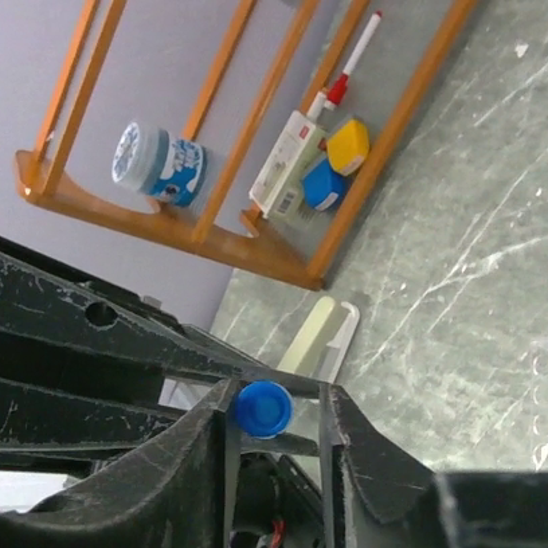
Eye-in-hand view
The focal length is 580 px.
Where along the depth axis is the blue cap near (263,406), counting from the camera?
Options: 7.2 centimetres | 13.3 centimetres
13.3 centimetres
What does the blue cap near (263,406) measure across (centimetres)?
1.3 centimetres
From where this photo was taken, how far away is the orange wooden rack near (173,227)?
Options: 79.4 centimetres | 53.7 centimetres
53.7 centimetres
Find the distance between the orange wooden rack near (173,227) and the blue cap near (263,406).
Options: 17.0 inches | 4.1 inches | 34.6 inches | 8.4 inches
17.0 inches
